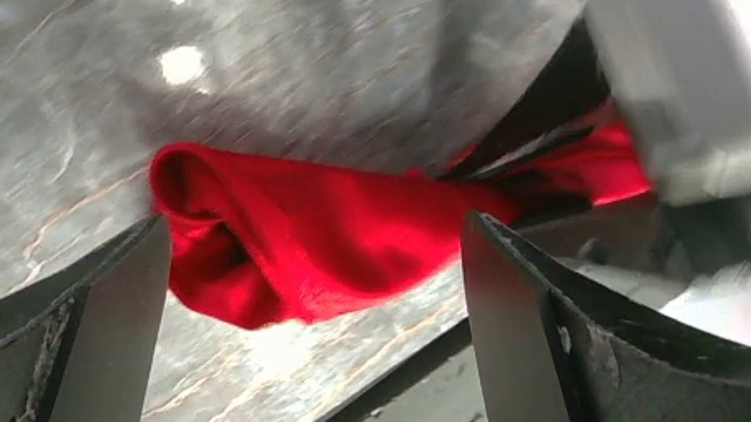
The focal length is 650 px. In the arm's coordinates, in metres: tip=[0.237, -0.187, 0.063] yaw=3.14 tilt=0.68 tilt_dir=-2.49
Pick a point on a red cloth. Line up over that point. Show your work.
Red cloth: pixel (276, 238)
Where the gripper would land: (246, 168)
Offset right in the image: about -0.001 m
Offset up in the image: about -0.013 m
Image right, in the arm's axes = (cos(yaw), sin(yaw)) = (cos(3.14), sin(3.14)) = (-1.000, 0.002)
Image up, in the arm's axes = (-sin(yaw), cos(yaw)) = (-0.002, -1.000)
Move = offset right * image right + offset up * image up = -0.001 * (-1.000, 0.002) + (-0.013) * (-0.002, -1.000) = (0.001, 0.013) m
New position = tip + move = (0.237, -0.187) + (0.001, 0.013) = (0.238, -0.174) m
Length of the move = sqrt(0.001^2 + 0.013^2) = 0.013 m
Lined up to begin with (within 0.02 m)? 0.013 < 0.02, so yes
